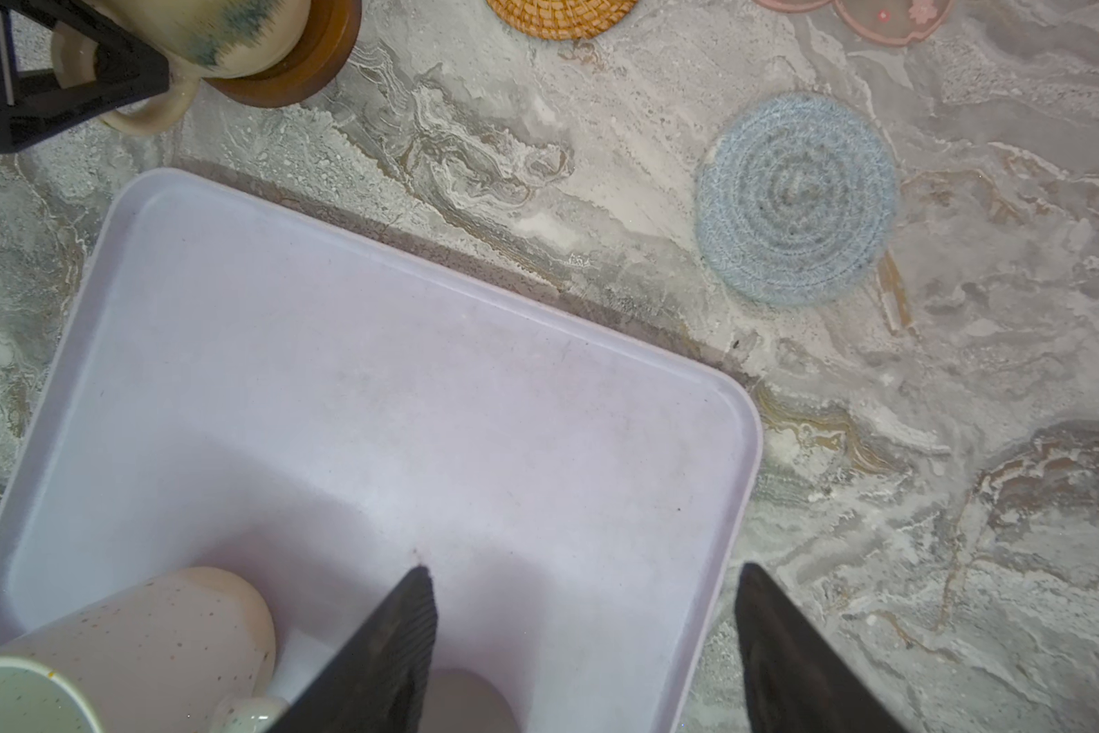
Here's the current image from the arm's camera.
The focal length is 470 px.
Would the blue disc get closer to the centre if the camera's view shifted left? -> no
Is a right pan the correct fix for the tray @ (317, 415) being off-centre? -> no
